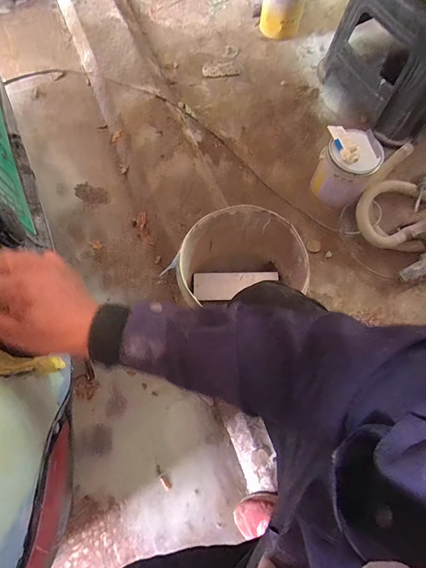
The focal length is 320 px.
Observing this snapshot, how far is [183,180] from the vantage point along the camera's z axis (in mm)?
1010

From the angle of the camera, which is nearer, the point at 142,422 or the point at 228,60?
the point at 142,422

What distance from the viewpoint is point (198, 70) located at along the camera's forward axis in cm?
124.1

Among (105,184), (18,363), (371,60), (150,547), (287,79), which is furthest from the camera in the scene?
(371,60)

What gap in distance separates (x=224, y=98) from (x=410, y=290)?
95.9 cm

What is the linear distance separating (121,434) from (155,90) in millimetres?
1109

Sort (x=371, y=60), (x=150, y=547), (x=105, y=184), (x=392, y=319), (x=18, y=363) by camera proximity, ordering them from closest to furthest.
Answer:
(x=18, y=363) → (x=150, y=547) → (x=392, y=319) → (x=105, y=184) → (x=371, y=60)

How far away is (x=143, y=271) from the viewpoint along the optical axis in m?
0.946

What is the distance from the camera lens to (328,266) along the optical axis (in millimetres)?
947

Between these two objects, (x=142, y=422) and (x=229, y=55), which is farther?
(x=229, y=55)

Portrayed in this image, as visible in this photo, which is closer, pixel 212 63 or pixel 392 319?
pixel 392 319

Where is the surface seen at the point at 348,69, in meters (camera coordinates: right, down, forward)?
(0.455, -0.722, 1.079)

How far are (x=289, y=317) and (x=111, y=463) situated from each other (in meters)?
0.686

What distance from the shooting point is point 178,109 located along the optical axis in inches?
45.39

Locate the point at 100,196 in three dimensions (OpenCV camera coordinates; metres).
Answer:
(-0.362, -0.283, 1.041)

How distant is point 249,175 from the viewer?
1.050 metres

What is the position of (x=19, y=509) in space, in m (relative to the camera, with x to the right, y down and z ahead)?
(-0.205, 0.239, 0.348)

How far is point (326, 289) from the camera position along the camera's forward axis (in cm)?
90.3

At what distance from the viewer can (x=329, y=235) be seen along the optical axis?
97.2cm

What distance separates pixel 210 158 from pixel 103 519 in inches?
41.24

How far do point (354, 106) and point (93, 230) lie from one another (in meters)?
0.984

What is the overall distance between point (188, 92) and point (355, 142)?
2.112ft

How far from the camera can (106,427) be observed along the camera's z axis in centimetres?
81.4
